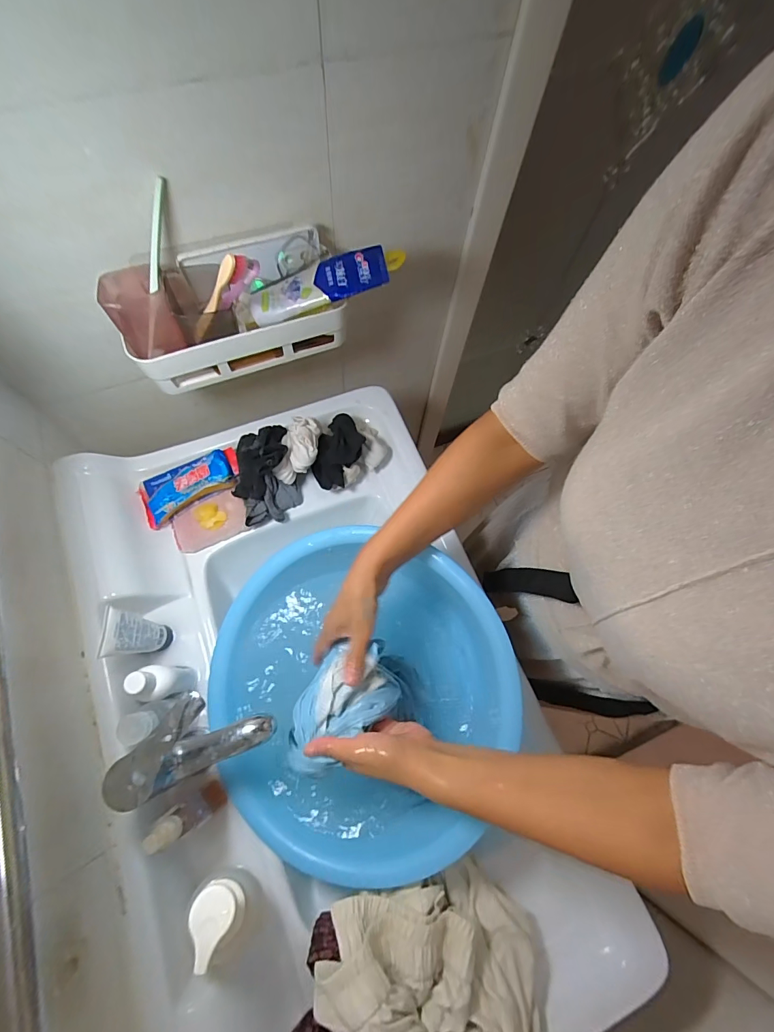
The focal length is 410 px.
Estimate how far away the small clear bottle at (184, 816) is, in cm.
42.2
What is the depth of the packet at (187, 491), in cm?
59.9
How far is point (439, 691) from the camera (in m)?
0.444
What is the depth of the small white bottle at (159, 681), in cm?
47.9
